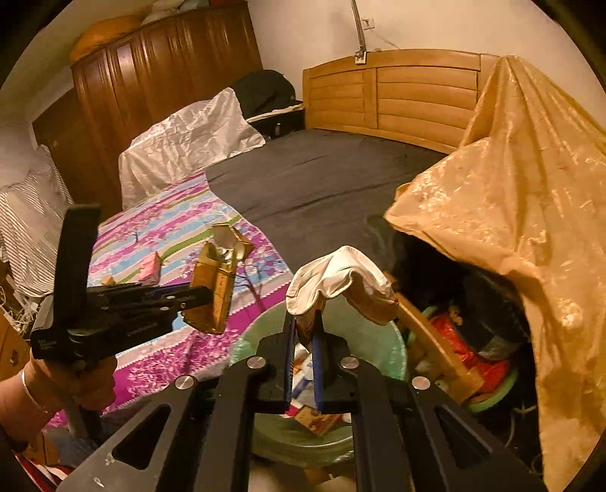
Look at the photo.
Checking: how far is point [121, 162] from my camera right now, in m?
1.321 m
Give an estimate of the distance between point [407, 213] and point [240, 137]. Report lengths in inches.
63.0 in
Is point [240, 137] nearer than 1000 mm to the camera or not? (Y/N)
N
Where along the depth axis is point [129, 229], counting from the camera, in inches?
37.6 in
